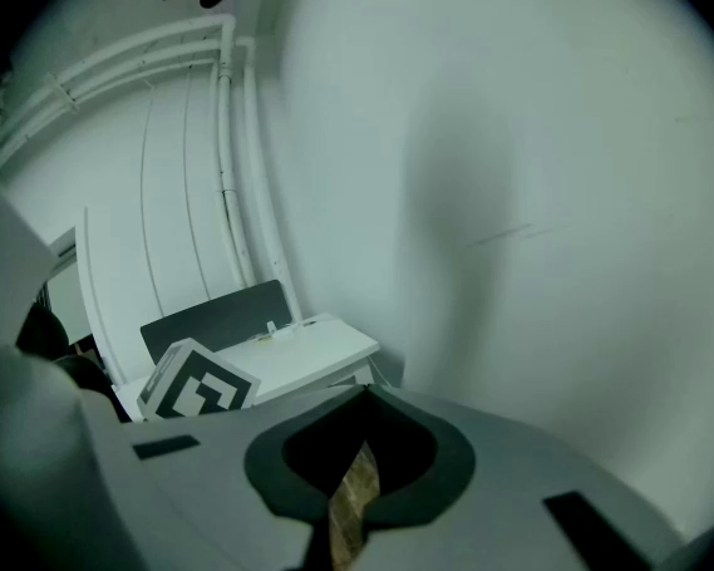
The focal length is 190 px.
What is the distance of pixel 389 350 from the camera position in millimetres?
736

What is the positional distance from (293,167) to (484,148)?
119.6 centimetres

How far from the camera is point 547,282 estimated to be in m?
0.214

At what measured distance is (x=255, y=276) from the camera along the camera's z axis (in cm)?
100.7

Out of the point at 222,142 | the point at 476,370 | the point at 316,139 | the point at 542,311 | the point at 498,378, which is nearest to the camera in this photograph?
the point at 542,311

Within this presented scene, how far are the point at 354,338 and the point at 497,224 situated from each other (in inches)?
19.51

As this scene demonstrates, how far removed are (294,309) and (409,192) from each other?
829mm

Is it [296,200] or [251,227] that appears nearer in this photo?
[251,227]

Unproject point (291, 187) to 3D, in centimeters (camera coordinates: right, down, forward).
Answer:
(-41.2, -61.4, 111.1)

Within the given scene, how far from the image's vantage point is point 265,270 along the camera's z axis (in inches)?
41.24

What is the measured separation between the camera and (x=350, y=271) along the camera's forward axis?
2.714 feet

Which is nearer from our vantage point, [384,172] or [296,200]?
[384,172]

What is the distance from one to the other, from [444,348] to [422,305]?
130mm

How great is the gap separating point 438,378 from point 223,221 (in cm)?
119.2

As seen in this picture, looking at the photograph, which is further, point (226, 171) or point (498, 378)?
point (226, 171)

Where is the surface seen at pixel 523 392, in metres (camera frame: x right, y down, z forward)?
(0.341, 0.217, 0.277)

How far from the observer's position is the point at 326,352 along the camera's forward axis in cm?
54.8

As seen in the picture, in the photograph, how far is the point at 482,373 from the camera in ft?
1.201

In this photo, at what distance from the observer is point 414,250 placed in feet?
1.510

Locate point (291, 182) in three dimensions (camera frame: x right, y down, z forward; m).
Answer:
(-0.415, -0.649, 1.110)

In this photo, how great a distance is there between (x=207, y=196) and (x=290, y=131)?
65.3 cm

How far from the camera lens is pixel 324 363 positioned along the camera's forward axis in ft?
1.580

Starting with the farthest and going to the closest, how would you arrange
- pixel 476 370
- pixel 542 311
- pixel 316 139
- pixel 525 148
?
pixel 316 139 → pixel 476 370 → pixel 542 311 → pixel 525 148
